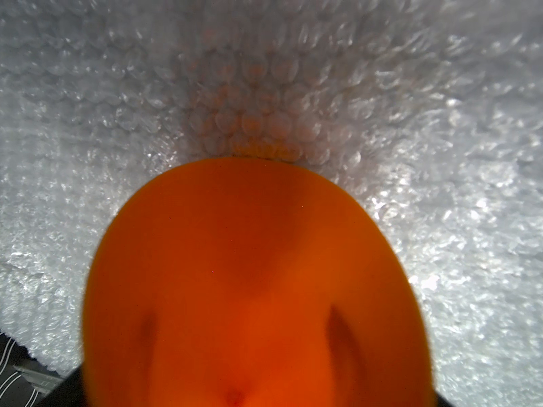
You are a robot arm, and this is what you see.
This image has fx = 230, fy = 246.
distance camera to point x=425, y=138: 9 cm
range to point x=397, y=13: 7 cm
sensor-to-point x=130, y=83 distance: 8 cm
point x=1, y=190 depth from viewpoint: 12 cm
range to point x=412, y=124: 8 cm
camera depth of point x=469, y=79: 8 cm
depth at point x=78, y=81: 9 cm
